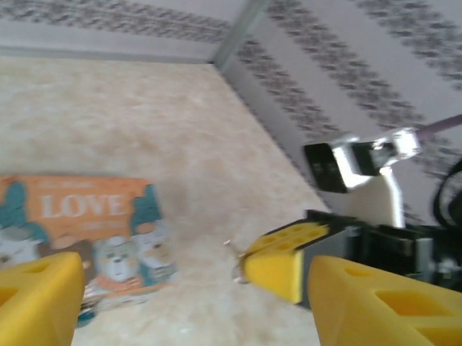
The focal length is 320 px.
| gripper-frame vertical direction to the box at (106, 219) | down |
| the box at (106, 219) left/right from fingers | left: 3.7 inches |
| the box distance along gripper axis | 8.0 inches |
